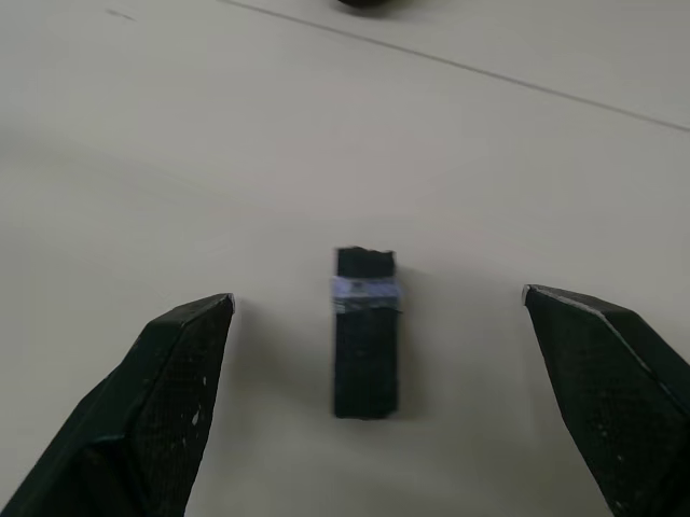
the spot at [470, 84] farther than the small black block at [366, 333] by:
62 mm
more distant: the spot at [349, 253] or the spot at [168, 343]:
The spot at [349, 253]
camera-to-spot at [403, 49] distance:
161 mm
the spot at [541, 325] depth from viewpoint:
93 mm
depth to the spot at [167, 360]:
67 mm
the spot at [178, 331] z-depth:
72 mm
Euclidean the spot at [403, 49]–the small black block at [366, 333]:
121 mm
